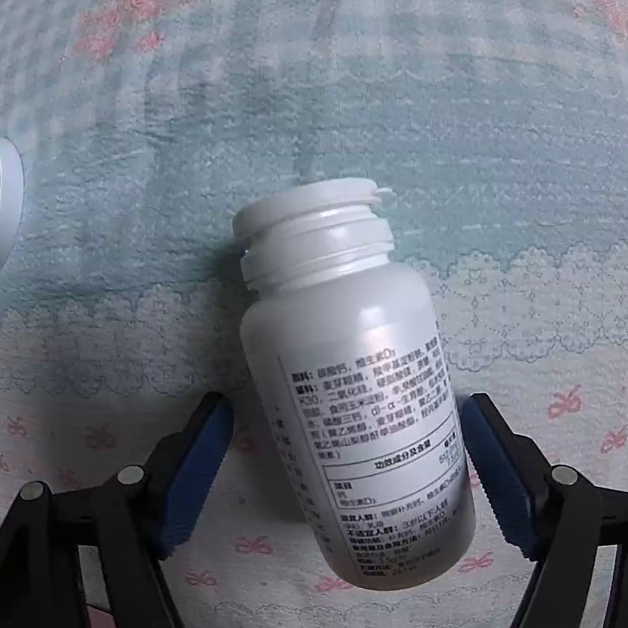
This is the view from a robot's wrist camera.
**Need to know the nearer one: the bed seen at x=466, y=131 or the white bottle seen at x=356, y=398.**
white bottle

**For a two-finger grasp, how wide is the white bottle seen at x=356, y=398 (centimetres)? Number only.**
4.3

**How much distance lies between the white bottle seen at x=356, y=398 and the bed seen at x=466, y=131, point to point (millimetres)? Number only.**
87

